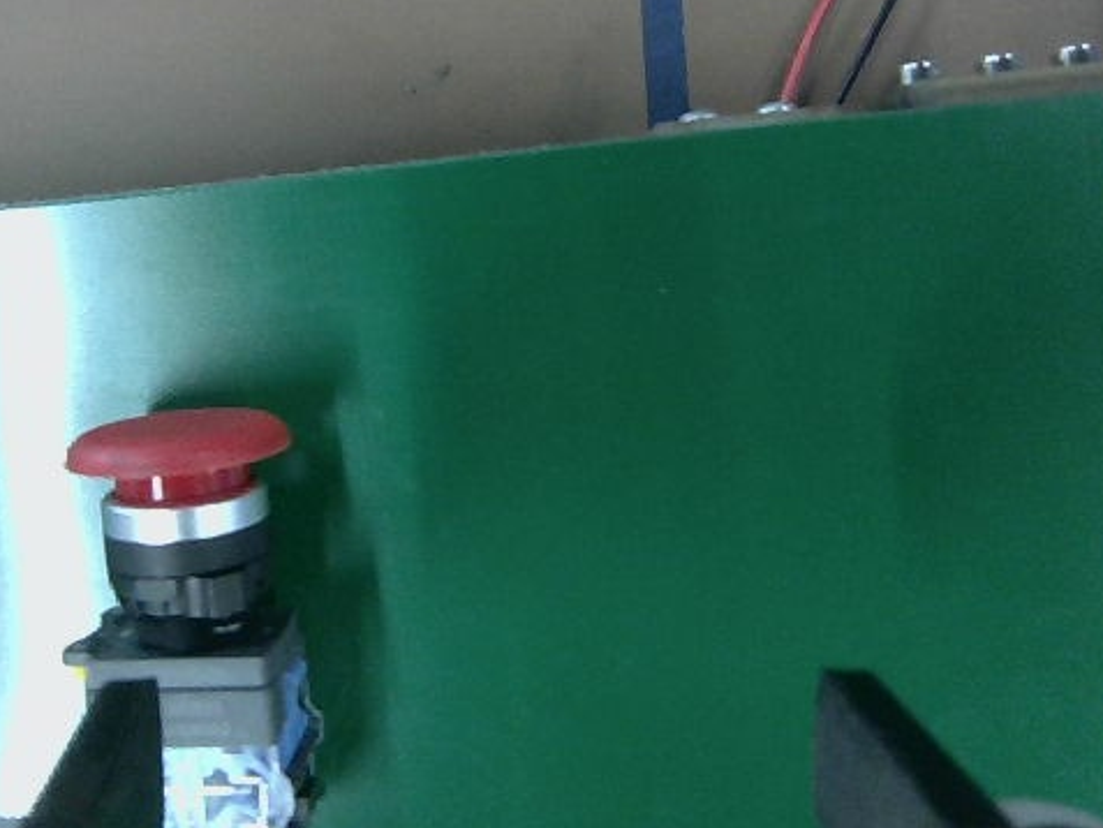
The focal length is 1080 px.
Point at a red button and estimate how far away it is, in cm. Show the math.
Location: (183, 456)
Endpoints: (67, 463), (275, 453)
Size in pixels = √((275 − 67)² + (463 − 453)²) = 208 px
True size ≈ 3.7 cm
Distance = focal length × true size ÷ size in pixels = 1080 × 3.7 ÷ 208 = 19.2 cm
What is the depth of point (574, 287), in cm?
20.2
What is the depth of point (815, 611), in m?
0.200
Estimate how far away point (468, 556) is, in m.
0.207
